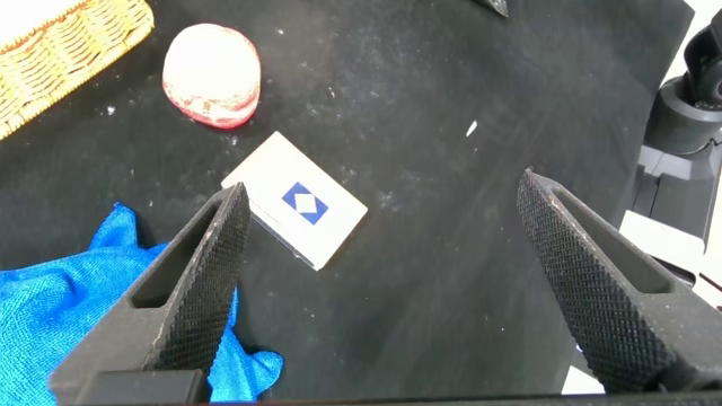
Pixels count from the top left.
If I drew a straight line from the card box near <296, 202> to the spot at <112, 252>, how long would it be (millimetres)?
121 millimetres

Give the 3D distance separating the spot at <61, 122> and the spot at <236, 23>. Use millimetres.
162 millimetres

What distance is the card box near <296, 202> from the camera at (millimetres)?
277 millimetres

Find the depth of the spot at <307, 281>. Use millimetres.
278 millimetres

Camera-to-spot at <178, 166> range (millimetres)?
276 millimetres

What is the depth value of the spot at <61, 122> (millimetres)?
261 millimetres

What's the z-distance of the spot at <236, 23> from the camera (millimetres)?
328 millimetres

